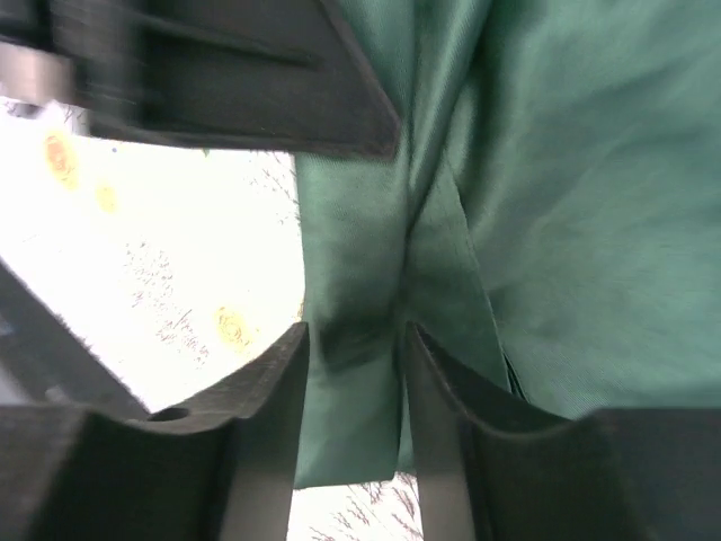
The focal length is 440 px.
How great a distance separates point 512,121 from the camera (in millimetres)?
139

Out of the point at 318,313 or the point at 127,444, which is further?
the point at 318,313

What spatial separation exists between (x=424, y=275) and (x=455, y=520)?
103mm

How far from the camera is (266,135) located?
116 millimetres

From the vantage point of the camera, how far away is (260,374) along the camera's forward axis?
3.80 inches

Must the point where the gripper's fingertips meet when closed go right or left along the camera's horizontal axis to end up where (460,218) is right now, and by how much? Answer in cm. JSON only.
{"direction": "right", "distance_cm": 3.6}

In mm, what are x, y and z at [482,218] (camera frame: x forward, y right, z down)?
(152, 42, -20)

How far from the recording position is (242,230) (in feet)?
0.67

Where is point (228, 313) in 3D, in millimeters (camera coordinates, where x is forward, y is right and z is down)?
(226, -68, 19)

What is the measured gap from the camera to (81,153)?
243mm

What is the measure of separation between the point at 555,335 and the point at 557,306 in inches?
0.42

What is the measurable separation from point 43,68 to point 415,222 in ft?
0.38

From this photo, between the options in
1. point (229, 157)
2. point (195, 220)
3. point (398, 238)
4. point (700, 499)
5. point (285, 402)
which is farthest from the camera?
point (195, 220)

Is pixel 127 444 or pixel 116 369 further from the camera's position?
pixel 116 369

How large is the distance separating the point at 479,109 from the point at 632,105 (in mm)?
43

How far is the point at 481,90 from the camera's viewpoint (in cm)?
14.0

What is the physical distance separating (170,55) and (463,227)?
102mm

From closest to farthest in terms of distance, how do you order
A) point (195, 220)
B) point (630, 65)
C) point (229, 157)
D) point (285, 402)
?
point (285, 402), point (630, 65), point (229, 157), point (195, 220)

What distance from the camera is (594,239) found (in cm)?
13.8

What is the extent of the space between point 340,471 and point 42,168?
9.83 inches

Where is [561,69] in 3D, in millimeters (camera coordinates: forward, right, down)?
(128, 59, -60)

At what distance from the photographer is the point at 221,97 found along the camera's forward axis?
4.17 inches

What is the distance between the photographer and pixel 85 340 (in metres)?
0.30

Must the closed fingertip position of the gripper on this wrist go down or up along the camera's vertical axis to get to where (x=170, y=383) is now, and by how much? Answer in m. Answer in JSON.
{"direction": "down", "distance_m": 0.047}

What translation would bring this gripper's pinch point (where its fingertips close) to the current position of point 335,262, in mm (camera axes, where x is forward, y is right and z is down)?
(4, -8, -24)

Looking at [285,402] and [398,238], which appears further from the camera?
[398,238]

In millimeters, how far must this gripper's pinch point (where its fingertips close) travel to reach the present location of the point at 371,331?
18
